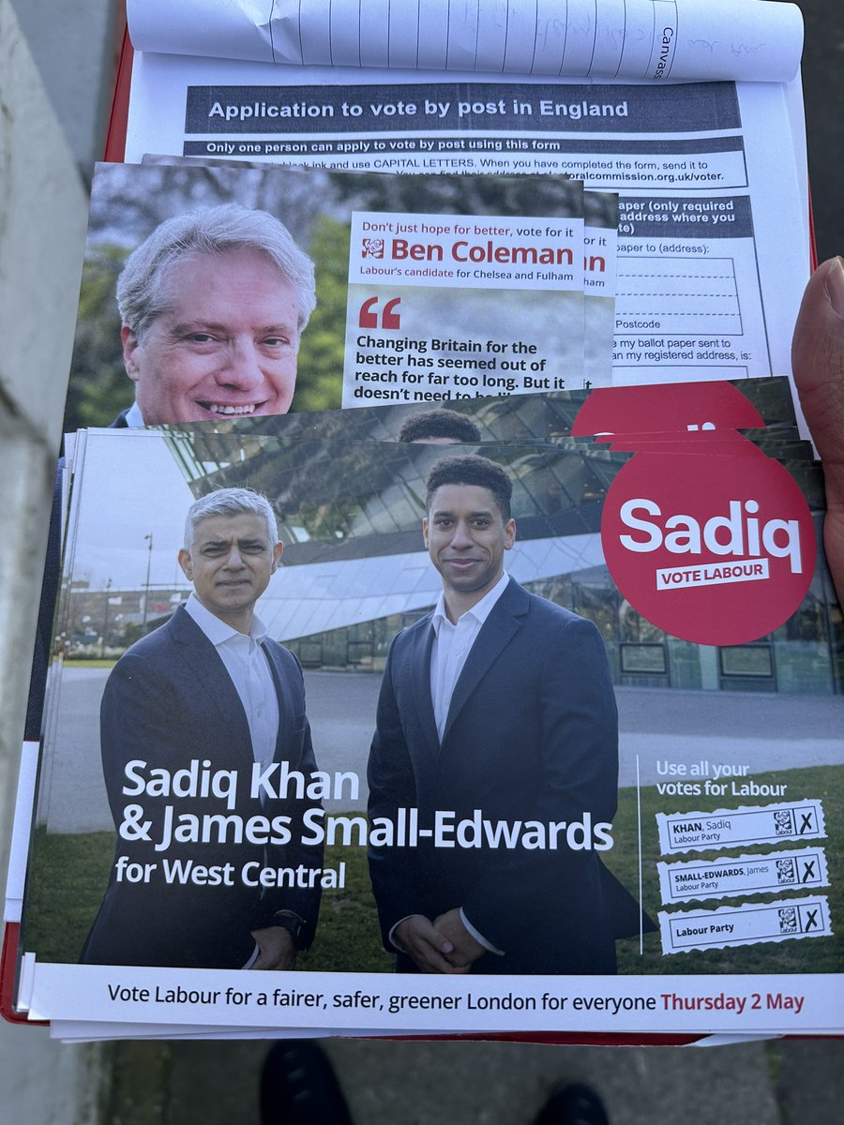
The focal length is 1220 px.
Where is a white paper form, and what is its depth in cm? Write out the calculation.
Location: (587, 133)
Edges: (137, 60), (806, 251)
Apparent span = sqrt((806 - 137)^2 + (251 - 60)^2) = 696 px
Real span: about 21.6 cm
Depth = focal length * real span / apparent span = 1220 * 21.6 / 696 = 37.9 cm
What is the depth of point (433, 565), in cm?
33.5
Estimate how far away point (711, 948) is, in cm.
32.2
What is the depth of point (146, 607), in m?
0.331
